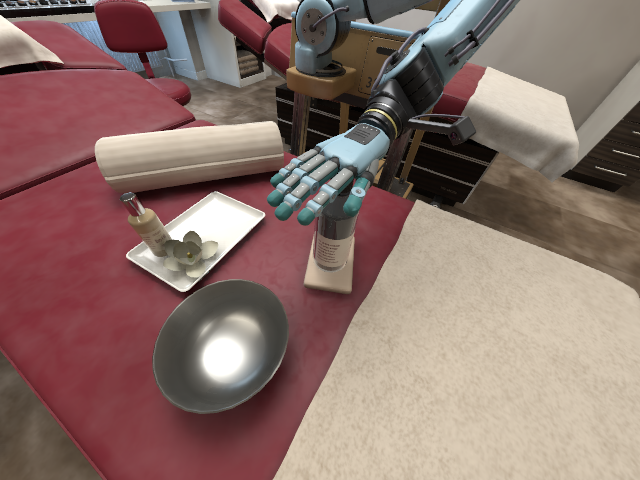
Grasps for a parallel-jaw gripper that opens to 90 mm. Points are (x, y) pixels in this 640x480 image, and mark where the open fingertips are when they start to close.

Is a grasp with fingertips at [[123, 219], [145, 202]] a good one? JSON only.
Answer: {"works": true}

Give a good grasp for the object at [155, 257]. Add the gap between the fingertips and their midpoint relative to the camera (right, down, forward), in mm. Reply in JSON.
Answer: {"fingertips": [[120, 219], [157, 209]], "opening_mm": 54, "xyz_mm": [-300, -43, 391]}

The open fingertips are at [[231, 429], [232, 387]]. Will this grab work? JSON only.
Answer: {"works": true}

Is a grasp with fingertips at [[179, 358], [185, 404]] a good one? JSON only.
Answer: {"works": false, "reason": "too_narrow"}

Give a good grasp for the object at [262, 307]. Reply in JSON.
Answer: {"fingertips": [[233, 368], [236, 421]]}

